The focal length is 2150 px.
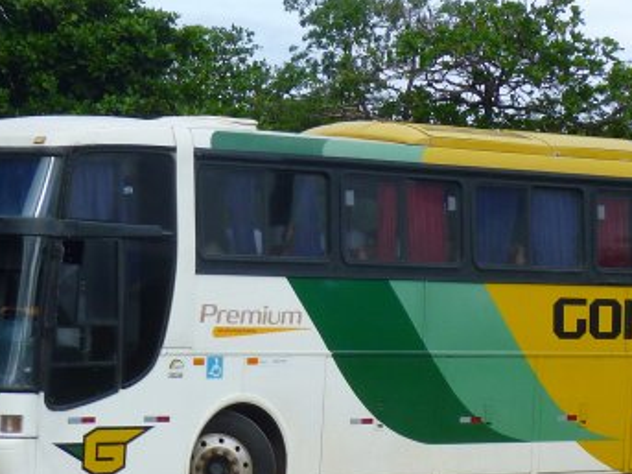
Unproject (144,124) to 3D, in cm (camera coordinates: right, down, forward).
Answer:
(-138, -90, 1736)

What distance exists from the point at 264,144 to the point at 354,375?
217 cm

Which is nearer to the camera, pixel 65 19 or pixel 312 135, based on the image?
pixel 312 135

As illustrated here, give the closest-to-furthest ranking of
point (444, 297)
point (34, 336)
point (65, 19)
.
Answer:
point (34, 336), point (444, 297), point (65, 19)

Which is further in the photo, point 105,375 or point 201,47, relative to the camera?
point 201,47

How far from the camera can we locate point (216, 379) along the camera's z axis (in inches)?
689

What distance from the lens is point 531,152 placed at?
20509mm

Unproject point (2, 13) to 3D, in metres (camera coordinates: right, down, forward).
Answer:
(-6.31, -4.49, 43.60)

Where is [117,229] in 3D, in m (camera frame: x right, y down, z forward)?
(-1.55, -0.06, 16.88)

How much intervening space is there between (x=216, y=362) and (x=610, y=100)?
31.8 meters

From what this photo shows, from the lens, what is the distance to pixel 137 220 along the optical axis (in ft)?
56.0

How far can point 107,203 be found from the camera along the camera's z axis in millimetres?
16966

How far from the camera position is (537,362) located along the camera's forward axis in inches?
788

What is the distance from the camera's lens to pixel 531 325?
65.4 feet

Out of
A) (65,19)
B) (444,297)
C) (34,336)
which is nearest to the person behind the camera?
(34,336)

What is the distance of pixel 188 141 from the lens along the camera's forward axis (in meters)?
17.5

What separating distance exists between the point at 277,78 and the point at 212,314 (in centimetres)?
5057

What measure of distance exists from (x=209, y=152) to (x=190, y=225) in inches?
26.4

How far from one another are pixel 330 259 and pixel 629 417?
413cm

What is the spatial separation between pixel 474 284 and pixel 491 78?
28681 mm

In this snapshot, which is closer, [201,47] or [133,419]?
[133,419]

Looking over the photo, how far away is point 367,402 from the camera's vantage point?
61.1 feet

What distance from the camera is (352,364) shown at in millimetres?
18545
